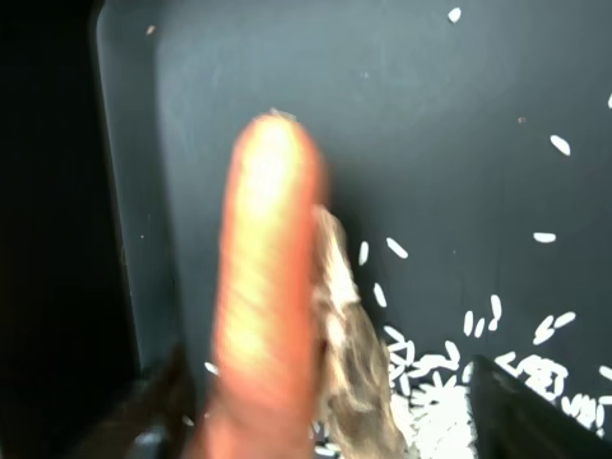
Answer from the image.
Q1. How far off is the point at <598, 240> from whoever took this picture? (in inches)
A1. 4.4 in

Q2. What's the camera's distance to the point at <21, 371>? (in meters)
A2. 0.098 m

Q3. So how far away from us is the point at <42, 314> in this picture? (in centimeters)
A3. 10.3 cm

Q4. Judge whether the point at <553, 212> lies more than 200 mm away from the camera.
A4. no

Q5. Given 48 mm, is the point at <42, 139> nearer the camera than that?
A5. no

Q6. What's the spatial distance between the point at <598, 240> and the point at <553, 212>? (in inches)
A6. 0.6 in

